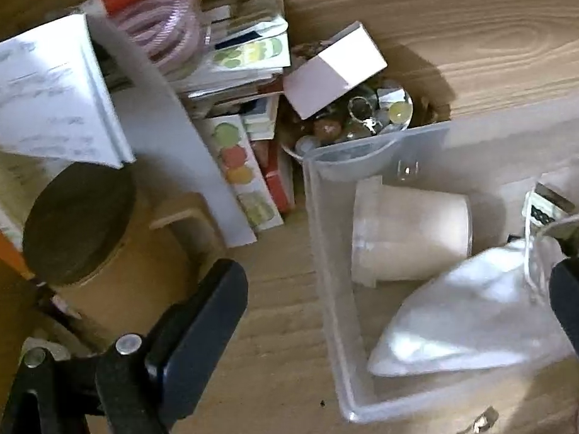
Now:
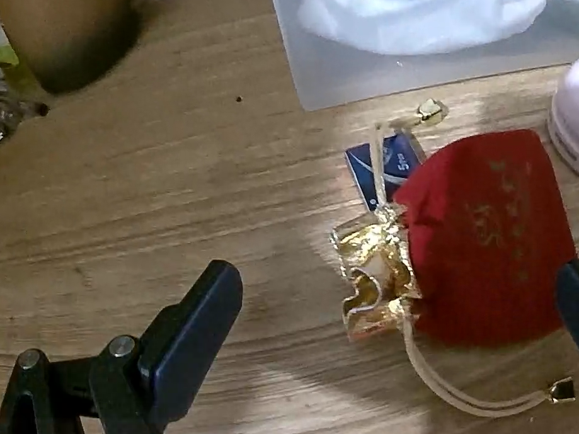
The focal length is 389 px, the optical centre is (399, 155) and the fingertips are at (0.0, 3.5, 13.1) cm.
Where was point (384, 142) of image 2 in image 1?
out of view
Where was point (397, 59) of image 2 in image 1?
[456, 373]
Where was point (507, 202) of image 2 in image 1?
out of view
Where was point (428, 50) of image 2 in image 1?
[482, 367]
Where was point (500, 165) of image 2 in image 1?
out of view
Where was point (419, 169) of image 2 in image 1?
out of view
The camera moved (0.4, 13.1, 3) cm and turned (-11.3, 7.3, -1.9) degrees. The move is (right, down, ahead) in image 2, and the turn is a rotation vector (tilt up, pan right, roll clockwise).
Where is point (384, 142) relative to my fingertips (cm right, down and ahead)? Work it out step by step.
Match in image 1: out of view, so can't triangulate
Depth ≈ 15.8 cm
Right of the camera = (x - centre x) × depth / focal length = (384 - 399) × 15.8 / 389 = -0.6 cm
Down from the camera = (y - centre y) × depth / focal length = (142 - 155) × 15.8 / 389 = -0.5 cm
From the fingertips = (right, down, depth) - fingertips = (-0.6, -0.5, 15.8) - (0.0, 3.5, 13.1) = (-0.6, -4.0, 2.7) cm
Would closing now pinch that exact spot? no
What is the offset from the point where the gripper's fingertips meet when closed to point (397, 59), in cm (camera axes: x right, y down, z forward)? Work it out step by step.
Match in image 1: (456, 373)
Lens distortion: too large to triangulate
Depth ≈ 16.5 cm
Right of the camera = (x - centre x) × depth / focal length = (397 - 399) × 16.5 / 389 = -0.1 cm
Down from the camera = (y - centre y) × depth / focal length = (59 - 155) × 16.5 / 389 = -4.1 cm
From the fingertips = (right, down, depth) - fingertips = (-0.1, -4.1, 16.5) - (0.0, 3.5, 13.1) = (-0.1, -7.6, 3.4) cm
Would closing now pinch that exact spot? no
